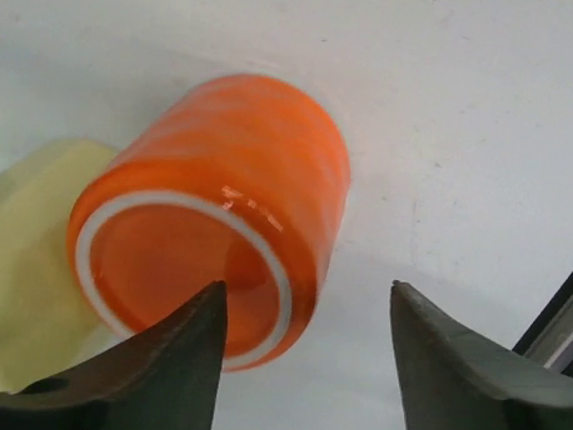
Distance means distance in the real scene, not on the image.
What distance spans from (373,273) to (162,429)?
167 mm

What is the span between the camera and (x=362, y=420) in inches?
11.76

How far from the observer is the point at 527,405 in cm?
5.3

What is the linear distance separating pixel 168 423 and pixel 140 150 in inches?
3.28

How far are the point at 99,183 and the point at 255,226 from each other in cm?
4.7

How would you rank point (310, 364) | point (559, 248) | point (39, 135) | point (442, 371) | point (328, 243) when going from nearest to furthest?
point (442, 371)
point (328, 243)
point (559, 248)
point (39, 135)
point (310, 364)

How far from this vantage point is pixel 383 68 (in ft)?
0.62

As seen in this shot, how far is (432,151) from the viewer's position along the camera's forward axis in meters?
0.20

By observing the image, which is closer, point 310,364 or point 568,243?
point 568,243

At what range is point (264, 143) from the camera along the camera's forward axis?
156mm

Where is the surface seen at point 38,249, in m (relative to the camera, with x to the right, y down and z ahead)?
(-0.087, 0.012, 0.176)

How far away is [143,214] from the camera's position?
0.14 m

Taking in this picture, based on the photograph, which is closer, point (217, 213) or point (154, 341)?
point (154, 341)

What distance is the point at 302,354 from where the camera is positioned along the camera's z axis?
27.9cm

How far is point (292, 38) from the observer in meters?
0.19

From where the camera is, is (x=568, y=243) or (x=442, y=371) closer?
(x=442, y=371)

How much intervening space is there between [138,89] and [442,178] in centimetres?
13.7

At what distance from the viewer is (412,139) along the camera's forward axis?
202 mm

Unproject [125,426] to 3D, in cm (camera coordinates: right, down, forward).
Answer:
(-2.3, 3.1, 7.1)

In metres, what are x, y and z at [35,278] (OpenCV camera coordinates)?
(-0.086, 0.022, 0.170)

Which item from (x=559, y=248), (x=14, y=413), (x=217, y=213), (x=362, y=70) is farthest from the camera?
(x=559, y=248)

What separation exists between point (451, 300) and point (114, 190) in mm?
172

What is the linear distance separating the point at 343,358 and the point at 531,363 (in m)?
0.20
